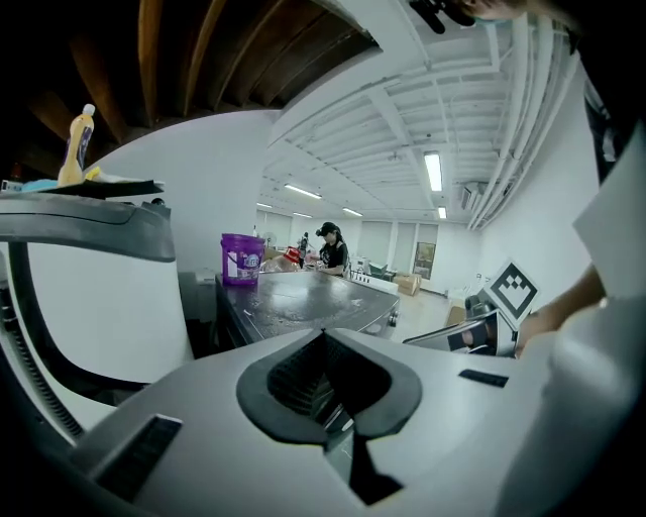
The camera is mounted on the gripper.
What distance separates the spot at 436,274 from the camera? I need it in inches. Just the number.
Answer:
181.6
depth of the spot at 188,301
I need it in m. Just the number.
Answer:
0.936
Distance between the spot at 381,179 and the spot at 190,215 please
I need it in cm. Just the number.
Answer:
346.6
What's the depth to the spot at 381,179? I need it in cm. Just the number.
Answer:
307.9
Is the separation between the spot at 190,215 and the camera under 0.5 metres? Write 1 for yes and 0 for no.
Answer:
0
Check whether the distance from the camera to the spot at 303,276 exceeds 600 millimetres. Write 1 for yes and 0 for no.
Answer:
1
